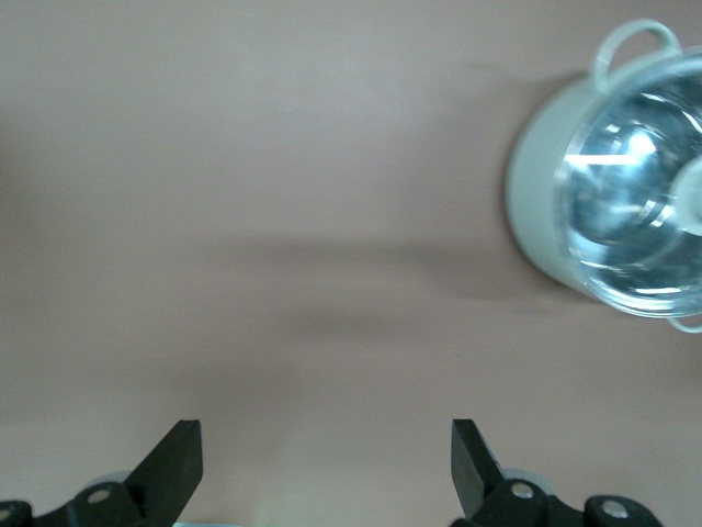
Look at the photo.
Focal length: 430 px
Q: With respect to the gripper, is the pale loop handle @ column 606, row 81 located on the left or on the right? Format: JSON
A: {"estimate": "right"}
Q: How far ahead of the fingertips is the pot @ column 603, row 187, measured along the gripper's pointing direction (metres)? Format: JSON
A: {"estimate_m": 0.32}
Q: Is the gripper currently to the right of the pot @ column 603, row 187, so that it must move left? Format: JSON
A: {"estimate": false}
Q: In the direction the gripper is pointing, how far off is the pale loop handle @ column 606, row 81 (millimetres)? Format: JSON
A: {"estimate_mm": 248}
